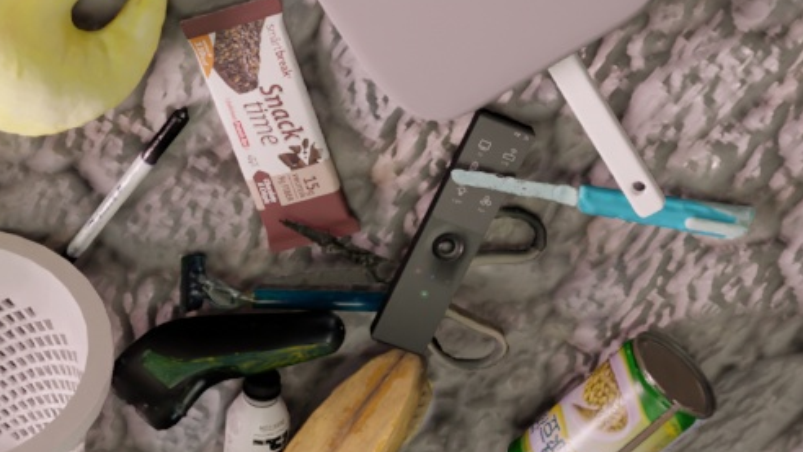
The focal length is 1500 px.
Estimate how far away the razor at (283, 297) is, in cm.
90.4
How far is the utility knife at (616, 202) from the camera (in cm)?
83.4
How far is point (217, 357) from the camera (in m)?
0.88
